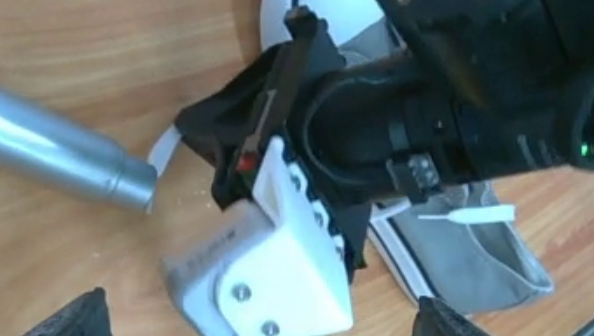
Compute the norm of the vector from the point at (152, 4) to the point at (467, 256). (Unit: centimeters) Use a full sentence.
Going straight from the point at (152, 4) to the point at (467, 256) covers 23.6 centimeters.

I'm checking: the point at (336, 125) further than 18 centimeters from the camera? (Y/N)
Y

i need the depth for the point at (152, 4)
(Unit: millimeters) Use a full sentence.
The z-distance from the camera to the point at (152, 4) is 401 millimeters.

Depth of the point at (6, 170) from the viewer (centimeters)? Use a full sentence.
The distance between the lens and the point at (6, 170) is 33.8 centimeters.

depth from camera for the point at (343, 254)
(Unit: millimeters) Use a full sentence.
The point at (343, 254) sits 308 millimeters from the camera.

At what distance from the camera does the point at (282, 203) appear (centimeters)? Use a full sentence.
The distance from the camera to the point at (282, 203) is 25.4 centimeters.

